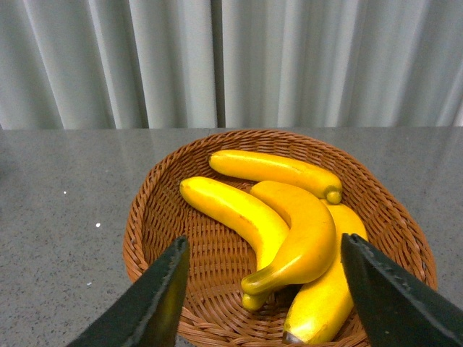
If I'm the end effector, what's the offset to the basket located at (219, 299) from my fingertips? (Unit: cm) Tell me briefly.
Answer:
That's 1.9 centimeters left, 14.8 centimeters down and 8.7 centimeters forward.
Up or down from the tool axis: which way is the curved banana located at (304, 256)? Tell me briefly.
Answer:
It's down.
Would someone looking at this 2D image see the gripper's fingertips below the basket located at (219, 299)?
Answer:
No.
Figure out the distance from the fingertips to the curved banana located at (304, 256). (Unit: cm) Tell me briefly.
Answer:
Around 13.1 centimeters to the curved banana located at (304, 256).
